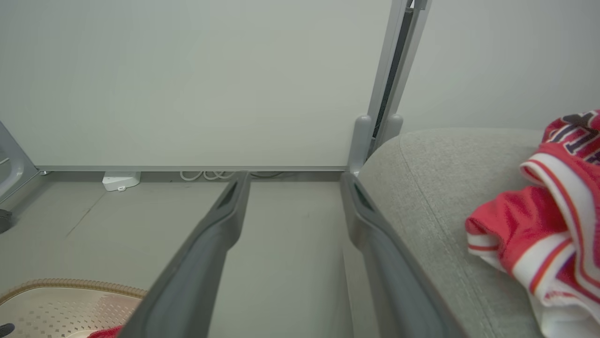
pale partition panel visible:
yes
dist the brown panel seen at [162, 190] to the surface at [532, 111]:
no brown panel in view
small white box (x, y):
[121, 180]
